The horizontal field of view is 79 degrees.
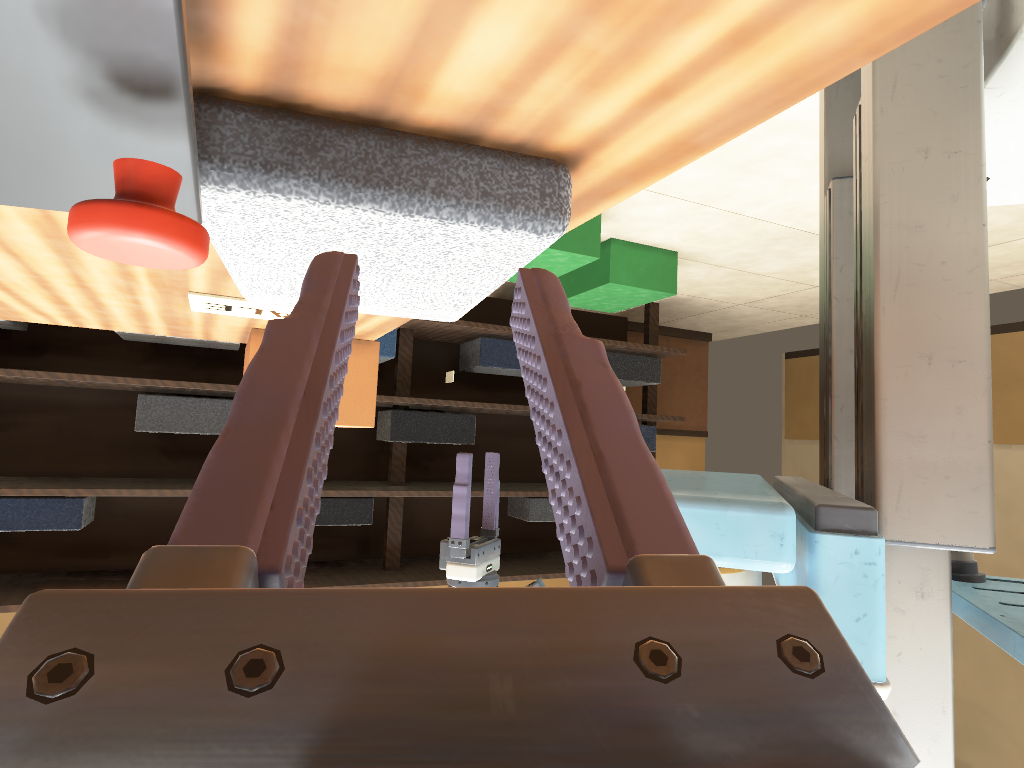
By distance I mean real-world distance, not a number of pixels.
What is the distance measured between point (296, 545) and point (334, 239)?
0.336 m

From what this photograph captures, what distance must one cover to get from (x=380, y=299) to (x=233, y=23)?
30.4 centimetres

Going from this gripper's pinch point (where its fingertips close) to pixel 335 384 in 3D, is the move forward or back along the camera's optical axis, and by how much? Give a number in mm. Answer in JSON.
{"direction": "back", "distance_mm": 48}

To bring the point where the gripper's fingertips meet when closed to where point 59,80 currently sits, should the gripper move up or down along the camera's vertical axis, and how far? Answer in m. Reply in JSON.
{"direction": "up", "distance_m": 0.056}

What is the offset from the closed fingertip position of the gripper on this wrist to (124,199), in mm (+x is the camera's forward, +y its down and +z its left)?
(9, -27, 90)

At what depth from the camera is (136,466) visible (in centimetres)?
312.7

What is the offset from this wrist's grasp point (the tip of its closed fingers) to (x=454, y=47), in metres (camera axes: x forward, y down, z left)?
(0.106, -0.122, 0.005)

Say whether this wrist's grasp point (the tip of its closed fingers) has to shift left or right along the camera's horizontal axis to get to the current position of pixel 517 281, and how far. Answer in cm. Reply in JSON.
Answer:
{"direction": "right", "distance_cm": 2.1}

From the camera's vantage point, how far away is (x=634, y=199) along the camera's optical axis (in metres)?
2.450

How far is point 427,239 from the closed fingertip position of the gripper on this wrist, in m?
0.226

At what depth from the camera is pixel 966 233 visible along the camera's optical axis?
0.489m

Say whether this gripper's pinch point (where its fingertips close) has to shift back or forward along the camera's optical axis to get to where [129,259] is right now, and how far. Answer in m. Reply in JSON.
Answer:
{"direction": "forward", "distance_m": 0.022}

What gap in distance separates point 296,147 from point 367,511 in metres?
3.013

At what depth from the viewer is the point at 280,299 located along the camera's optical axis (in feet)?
1.886

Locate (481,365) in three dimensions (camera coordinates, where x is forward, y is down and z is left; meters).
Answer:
(3.461, -0.104, 0.171)

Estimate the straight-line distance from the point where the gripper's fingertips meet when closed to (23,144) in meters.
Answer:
0.155

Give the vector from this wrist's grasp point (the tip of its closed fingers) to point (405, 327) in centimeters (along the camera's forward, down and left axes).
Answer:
(324.7, -28.7, 56.9)

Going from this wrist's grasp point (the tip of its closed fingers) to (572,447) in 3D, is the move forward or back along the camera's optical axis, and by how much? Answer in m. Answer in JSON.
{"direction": "back", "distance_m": 0.062}

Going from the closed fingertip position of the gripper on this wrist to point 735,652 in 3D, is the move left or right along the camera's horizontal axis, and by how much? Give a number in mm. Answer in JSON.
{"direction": "right", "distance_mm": 42}

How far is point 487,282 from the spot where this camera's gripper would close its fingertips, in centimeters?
31.7
